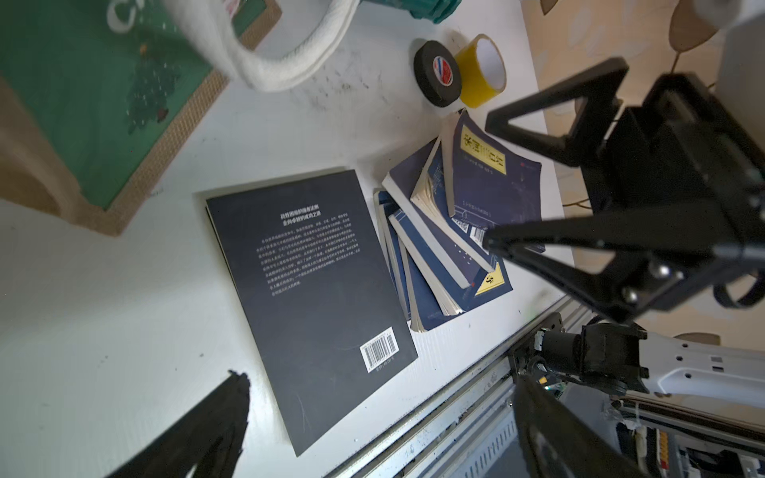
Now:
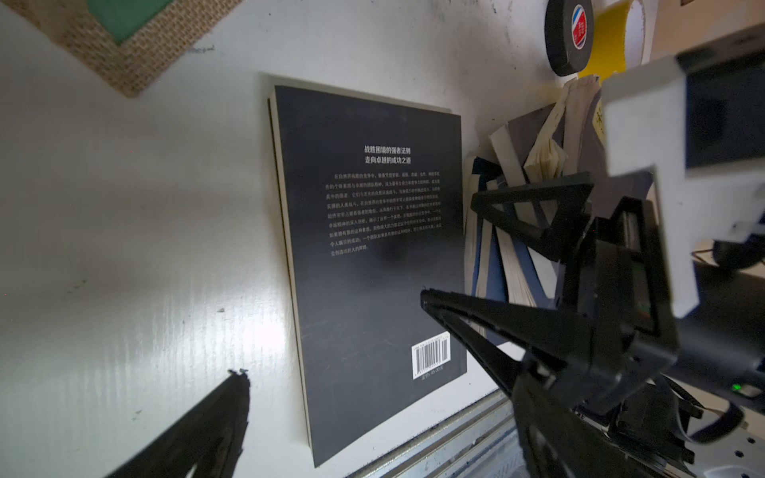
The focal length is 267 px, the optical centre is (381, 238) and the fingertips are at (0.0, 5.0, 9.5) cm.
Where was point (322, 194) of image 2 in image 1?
[256, 256]
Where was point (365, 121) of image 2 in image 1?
[276, 199]
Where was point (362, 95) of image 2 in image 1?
[272, 181]
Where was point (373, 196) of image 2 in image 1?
[296, 246]
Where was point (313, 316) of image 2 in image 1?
[269, 343]
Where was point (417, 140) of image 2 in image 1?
[322, 197]
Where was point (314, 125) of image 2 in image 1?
[239, 214]
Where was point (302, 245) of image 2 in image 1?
[247, 295]
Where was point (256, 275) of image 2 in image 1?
[222, 324]
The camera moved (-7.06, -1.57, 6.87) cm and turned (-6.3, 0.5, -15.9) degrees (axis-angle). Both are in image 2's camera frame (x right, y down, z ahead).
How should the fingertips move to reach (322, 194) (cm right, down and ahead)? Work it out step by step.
Match in image 1: (256, 256)
Lens distortion: small
Without the rotation = (256, 256) rotated by (6.3, -0.5, 15.9) degrees = (256, 191)
Parallax in x = 256 - 322 = -66 px
Pixels from centre = 256 - 381 = -125 px
Depth = (focal length * move right - pixels from centre * move ahead) / parallax = (267 * (-7.06) - (-125) * 6.87) / (-66) = (-1885.02 - (-858.75)) / (-66) = -1026.27 / (-66) = 15.5 cm
Right of the camera ≈ -3.4 cm
Down from the camera ≈ -2.4 cm
From the fingertips = (right, down, depth) - fingertips = (-3.4, -2.4, 15.5) - (0.0, 5.0, 9.5) = (-3.4, -7.4, 6.0) cm
Between the fingers? no
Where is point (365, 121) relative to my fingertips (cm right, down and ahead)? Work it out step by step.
Match in image 1: (276, 199)
Lens distortion: small
Without the rotation = (276, 199) rotated by (6.3, -0.5, 15.9) degrees = (290, 140)
Parallax in x = 290 - 365 = -75 px
Pixels from centre = 290 - 381 = -91 px
Depth = (focal length * move right - pixels from centre * move ahead) / parallax = (267 * (-7.06) - (-91) * 6.87) / (-75) = (-1885.02 - (-625.17)) / (-75) = -1259.85 / (-75) = 16.8 cm
Right of the camera ≈ -1.0 cm
Down from the camera ≈ -6.9 cm
From the fingertips = (right, down, depth) - fingertips = (-1.0, -6.9, 16.8) - (0.0, 5.0, 9.5) = (-1.0, -11.9, 7.3) cm
Between the fingers? no
